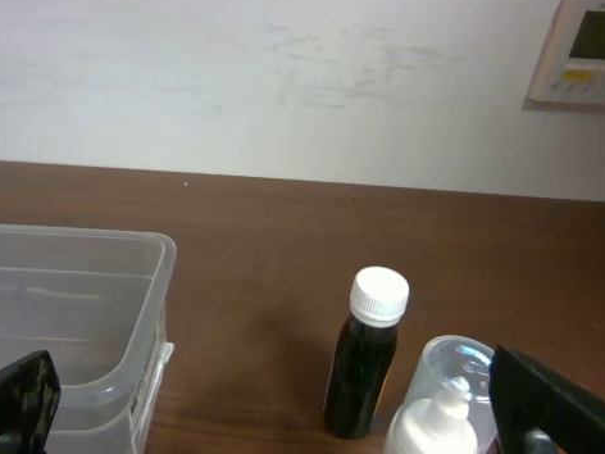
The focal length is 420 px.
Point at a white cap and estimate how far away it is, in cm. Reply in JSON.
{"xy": [381, 289], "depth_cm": 22.3}
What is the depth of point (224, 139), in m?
0.60
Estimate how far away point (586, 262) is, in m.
0.47
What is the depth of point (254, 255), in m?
0.45
